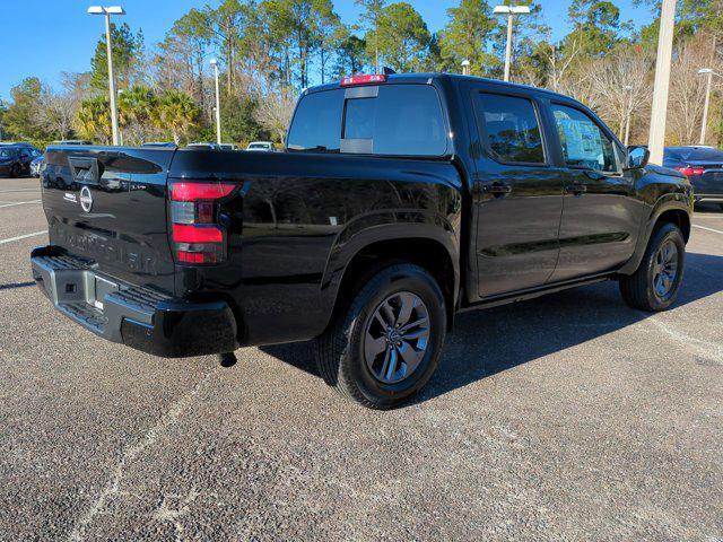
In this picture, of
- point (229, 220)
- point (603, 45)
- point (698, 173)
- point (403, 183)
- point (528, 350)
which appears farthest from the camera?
point (603, 45)

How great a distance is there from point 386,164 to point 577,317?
3060 mm

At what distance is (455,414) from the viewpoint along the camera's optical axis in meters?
3.45

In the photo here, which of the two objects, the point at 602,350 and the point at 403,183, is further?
the point at 602,350

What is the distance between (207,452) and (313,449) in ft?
1.68

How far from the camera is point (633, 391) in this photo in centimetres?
385

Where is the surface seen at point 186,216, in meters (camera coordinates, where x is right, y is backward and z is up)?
(-0.74, -2.61, 0.23)

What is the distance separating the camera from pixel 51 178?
12.2ft

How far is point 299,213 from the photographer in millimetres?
2859

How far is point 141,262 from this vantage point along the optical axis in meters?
2.91

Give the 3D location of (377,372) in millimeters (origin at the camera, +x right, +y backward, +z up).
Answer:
(91, -3443, -564)

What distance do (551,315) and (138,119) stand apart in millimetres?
39958

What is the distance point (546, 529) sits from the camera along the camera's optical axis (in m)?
2.44

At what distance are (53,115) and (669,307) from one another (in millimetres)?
64765

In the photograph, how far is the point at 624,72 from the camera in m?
41.3

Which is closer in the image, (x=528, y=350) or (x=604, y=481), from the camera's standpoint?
(x=604, y=481)

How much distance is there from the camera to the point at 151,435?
3.12 m

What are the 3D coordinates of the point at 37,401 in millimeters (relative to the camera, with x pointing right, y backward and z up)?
(-1821, -3475, -734)

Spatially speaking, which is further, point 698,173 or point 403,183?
point 698,173

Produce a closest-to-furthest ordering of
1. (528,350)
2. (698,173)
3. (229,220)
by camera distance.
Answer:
(229,220) → (528,350) → (698,173)

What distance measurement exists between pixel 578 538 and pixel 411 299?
4.95ft

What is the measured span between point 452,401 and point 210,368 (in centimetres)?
158

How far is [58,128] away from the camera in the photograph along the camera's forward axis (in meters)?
60.4
